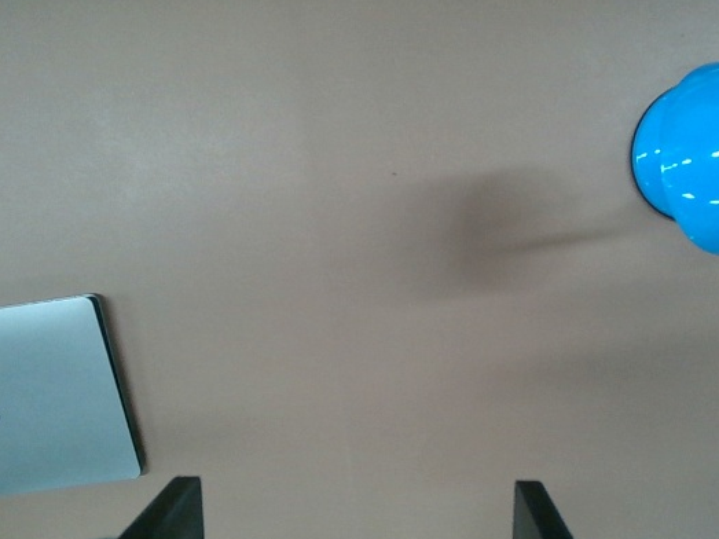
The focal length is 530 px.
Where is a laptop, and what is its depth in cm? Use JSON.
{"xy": [44, 422], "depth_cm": 58.1}
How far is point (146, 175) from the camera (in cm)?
54.2
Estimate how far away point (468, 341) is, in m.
0.57
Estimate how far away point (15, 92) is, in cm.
52.7
